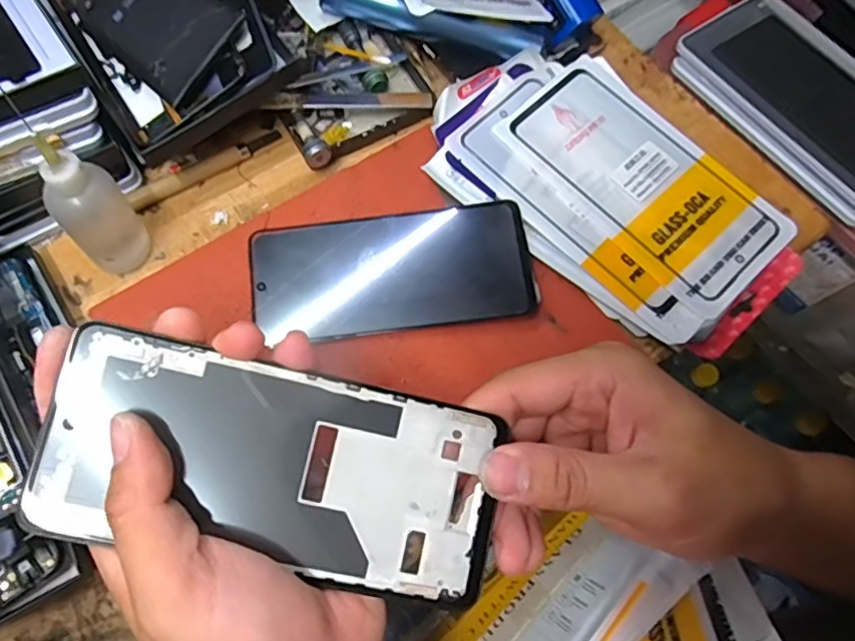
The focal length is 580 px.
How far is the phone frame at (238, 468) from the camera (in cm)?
21.5
